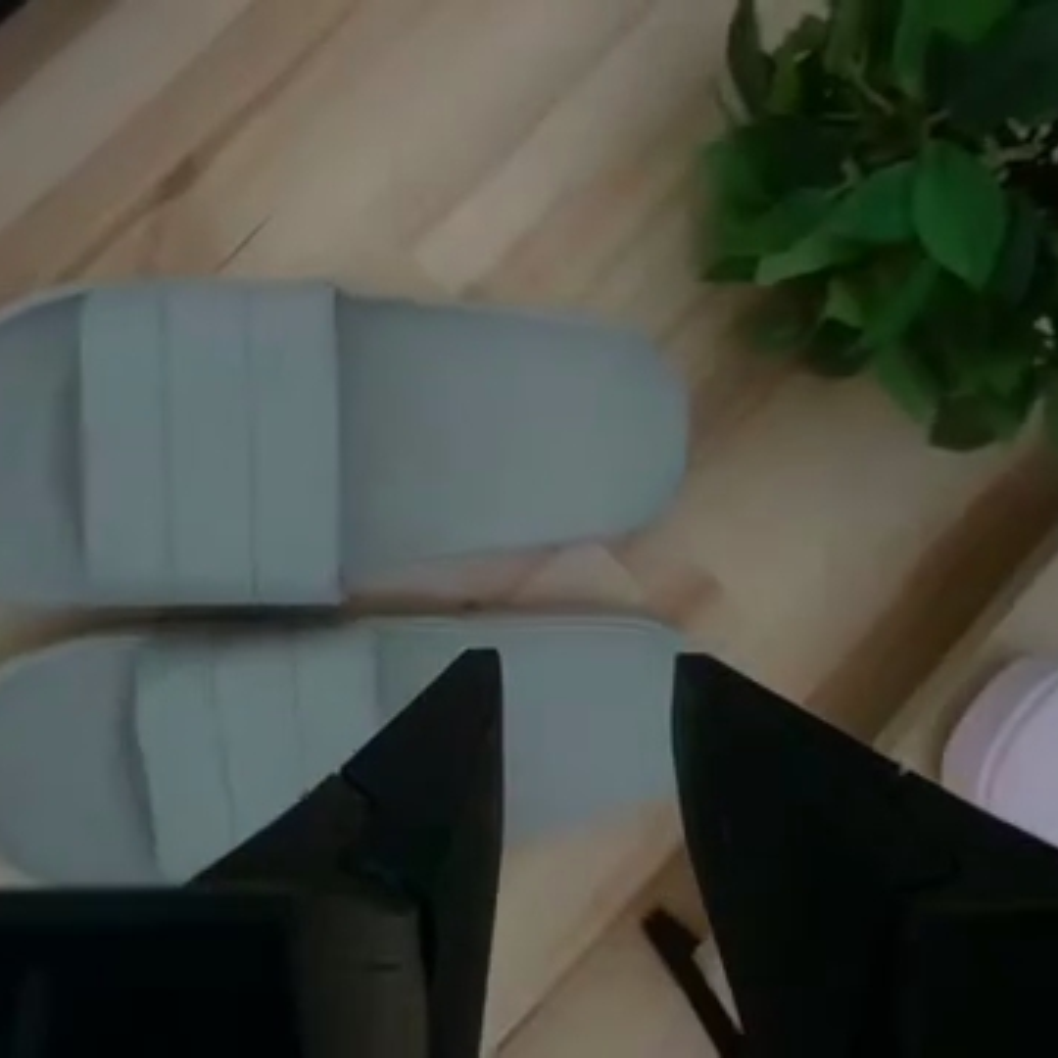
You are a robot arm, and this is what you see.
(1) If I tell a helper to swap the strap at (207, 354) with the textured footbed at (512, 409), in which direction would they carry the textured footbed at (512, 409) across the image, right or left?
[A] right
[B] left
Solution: [B] left
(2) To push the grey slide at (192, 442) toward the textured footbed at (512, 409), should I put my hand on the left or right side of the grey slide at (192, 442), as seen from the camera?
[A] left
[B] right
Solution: [A] left
